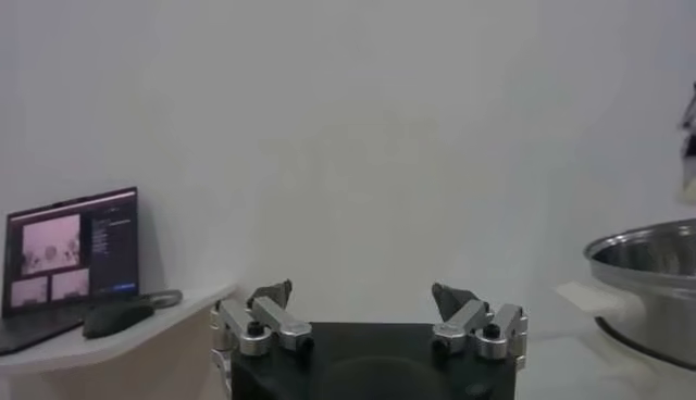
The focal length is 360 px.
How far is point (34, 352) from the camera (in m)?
0.50
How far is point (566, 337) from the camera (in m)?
0.65
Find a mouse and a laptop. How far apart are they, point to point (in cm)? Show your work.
Mouse: pixel (114, 316), depth ≈ 52.3 cm
Laptop: pixel (71, 240), depth ≈ 79.1 cm
Difference in the image plane ≈ 28.8 cm
Depth difference = 79.1 - 52.3 = 26.8 cm
Distance = sqrt(difference in the image plane^2 + depth difference^2) = sqrt(28.8^2 + 26.8^2) = 39.3 cm
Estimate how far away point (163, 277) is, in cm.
79.7
